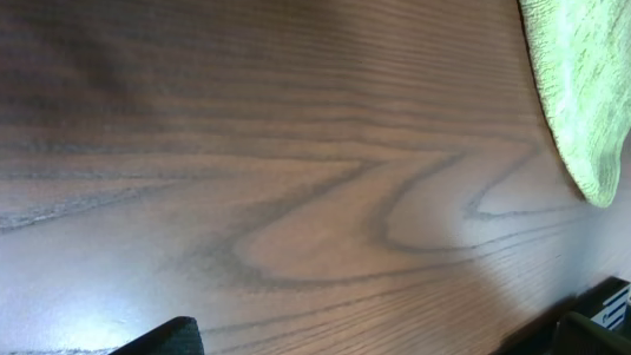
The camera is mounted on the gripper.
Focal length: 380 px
Q: Is the green cloth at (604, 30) on the left or right of the gripper as seen in the photo?
A: Right
Q: Along the approach direction, how far must the gripper still advance to reach the green cloth?
A: 33.6cm
Q: Which vertical way does the arm shift, in its camera's picture, to aim straight at the green cloth?
A: Up
